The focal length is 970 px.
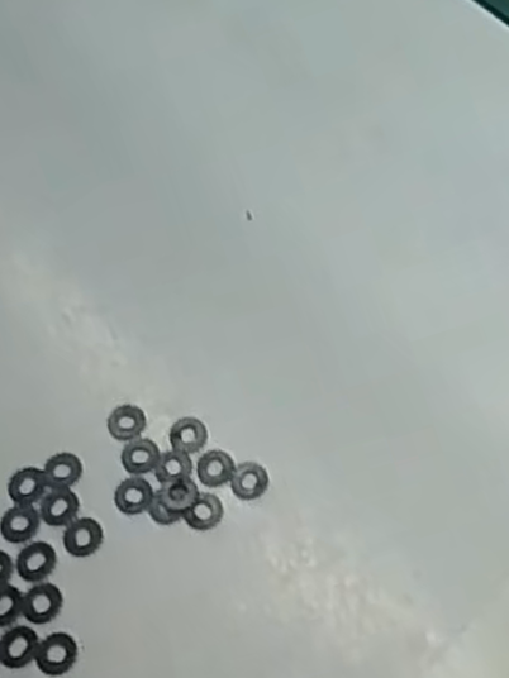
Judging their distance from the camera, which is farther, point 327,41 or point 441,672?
point 327,41

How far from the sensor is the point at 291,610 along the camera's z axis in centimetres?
27.0

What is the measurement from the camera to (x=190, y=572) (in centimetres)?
27.5

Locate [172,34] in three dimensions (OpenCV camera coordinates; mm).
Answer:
(-29, -109, 345)

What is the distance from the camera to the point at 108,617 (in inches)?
10.68

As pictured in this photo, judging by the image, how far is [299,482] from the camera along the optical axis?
11.09 inches

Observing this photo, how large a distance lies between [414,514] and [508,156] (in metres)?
0.124

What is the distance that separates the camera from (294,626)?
0.268 meters

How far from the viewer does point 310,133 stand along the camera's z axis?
1.084 feet

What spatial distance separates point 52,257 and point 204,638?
130 mm

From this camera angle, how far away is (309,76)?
0.340m

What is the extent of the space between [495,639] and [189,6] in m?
0.236

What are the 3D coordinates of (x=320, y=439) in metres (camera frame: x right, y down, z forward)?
(0.020, 0.029, 0.285)

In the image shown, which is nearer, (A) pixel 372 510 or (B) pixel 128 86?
(A) pixel 372 510

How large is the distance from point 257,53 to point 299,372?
123 mm

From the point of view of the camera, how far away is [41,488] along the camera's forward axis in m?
0.286

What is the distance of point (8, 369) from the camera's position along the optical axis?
30.4 cm

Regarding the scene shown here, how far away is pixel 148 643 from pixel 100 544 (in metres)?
0.030

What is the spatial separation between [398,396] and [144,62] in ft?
0.493

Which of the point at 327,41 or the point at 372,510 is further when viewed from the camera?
the point at 327,41

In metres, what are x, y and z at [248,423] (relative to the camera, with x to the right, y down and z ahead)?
(-0.001, 0.024, 0.288)
